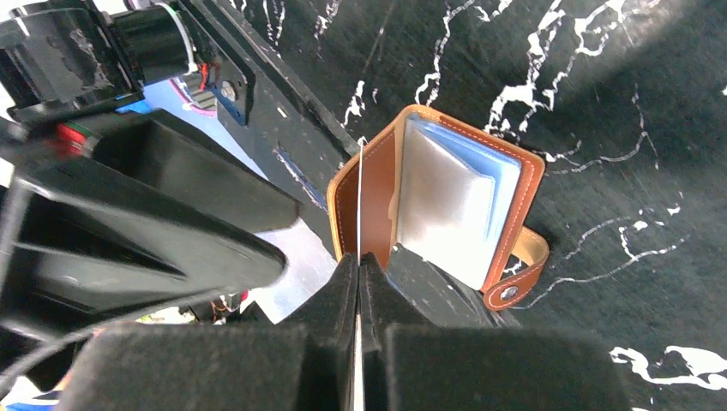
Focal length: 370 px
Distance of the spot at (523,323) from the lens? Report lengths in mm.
Somewhere near 231 mm.
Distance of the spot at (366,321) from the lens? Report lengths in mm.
Somewhere near 80 mm.
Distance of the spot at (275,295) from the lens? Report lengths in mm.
Somewhere near 644 mm.
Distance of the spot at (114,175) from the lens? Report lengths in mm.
Somewhere near 121 mm.
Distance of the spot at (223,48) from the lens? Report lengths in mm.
Somewhere near 324 mm.
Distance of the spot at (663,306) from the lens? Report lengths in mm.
Somewhere near 161 mm.
